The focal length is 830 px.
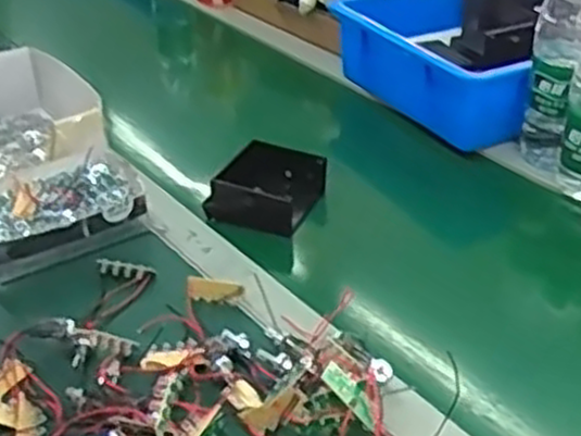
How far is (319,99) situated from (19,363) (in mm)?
658

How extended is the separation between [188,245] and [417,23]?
492mm

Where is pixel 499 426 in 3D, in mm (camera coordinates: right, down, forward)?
(145, 145, 579)

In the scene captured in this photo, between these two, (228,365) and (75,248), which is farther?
(75,248)

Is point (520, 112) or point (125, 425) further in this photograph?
point (520, 112)

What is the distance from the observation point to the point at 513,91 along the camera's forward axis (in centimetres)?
83.5

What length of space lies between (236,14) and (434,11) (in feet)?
1.102

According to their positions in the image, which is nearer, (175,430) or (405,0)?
(175,430)

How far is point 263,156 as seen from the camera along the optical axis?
0.813 metres

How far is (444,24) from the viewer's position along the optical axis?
106.9 centimetres

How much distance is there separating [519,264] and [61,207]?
0.492m

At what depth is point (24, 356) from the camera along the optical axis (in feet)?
2.057

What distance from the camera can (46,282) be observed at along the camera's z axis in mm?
732

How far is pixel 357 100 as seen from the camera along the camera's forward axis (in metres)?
1.046

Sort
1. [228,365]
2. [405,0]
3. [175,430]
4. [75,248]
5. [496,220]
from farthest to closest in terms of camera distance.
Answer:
[405,0], [496,220], [75,248], [228,365], [175,430]

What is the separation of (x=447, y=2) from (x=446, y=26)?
0.032 metres

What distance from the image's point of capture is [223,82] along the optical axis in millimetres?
1371

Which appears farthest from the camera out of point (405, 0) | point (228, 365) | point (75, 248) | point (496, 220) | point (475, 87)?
point (405, 0)

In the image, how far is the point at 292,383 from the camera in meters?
0.537

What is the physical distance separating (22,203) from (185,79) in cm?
78.0

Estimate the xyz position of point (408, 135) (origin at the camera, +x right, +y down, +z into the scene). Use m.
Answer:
(0.142, -0.099, 0.992)

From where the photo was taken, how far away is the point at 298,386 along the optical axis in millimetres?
540

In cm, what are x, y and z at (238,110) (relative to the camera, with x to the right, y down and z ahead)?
(-8.8, -18.4, 142.4)
